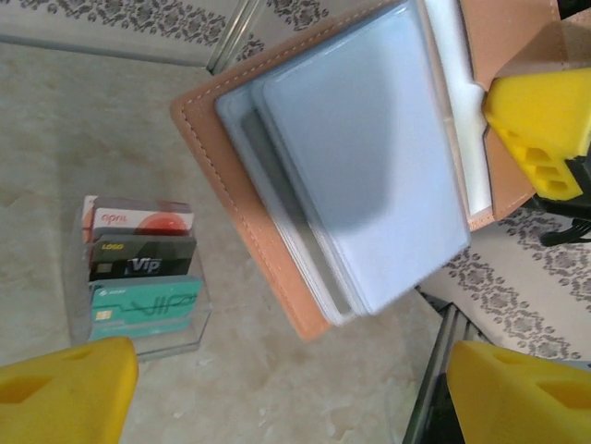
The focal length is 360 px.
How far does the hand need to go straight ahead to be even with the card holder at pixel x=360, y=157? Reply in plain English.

The forward offset of the card holder at pixel x=360, y=157 from the gripper's fingertips along the approach axis is 2.0 inches.

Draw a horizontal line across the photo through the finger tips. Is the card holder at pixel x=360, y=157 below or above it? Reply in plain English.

In the photo, the card holder at pixel x=360, y=157 is above the finger tips.

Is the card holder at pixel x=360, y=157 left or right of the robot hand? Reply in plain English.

To center on the card holder at pixel x=360, y=157, the arm must translate right.

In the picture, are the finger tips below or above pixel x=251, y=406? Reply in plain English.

In the picture, the finger tips are above pixel x=251, y=406.

